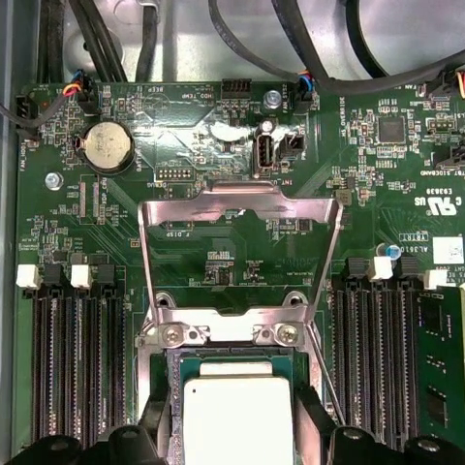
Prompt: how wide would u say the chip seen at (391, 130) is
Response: 1.1 centimetres

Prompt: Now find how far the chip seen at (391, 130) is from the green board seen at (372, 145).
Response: 1.1 centimetres

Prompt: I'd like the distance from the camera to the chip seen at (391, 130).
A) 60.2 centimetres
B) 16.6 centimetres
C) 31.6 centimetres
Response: B)

